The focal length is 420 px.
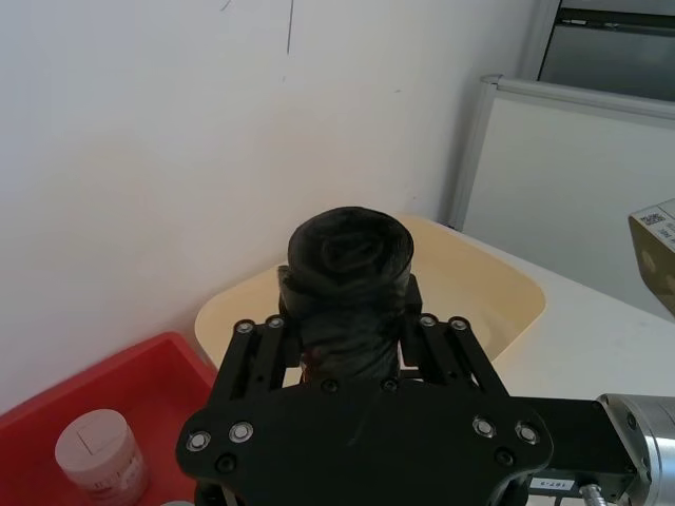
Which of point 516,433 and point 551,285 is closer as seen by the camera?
point 516,433

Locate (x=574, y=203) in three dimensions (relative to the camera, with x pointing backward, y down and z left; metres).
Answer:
(-0.737, -0.089, -0.425)

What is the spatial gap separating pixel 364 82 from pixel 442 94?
219 mm

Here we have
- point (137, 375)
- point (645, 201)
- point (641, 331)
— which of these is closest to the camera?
point (137, 375)

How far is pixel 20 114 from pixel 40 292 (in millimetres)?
137

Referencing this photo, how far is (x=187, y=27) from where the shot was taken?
0.320 meters

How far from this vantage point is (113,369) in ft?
1.253

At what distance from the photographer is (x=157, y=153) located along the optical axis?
1.142 ft

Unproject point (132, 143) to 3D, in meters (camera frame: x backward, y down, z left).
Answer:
(-0.328, -0.087, 0.162)

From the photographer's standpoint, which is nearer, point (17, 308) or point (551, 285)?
point (17, 308)

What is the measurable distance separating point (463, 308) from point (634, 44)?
648mm

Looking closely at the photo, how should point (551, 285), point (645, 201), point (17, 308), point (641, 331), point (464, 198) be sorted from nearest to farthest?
point (17, 308) → point (641, 331) → point (551, 285) → point (645, 201) → point (464, 198)

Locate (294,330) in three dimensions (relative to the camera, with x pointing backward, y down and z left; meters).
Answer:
(-0.157, 0.029, 0.016)

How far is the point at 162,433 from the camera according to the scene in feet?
1.318

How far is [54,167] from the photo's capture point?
11.55 inches

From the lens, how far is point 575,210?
0.740m

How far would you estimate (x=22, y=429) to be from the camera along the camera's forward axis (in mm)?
342

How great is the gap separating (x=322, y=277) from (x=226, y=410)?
0.054 meters

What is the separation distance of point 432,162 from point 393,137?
0.550 feet

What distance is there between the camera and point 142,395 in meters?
0.419

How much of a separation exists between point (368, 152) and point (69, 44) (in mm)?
386

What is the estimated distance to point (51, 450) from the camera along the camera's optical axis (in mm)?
367

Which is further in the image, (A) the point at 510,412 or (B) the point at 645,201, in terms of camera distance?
(B) the point at 645,201
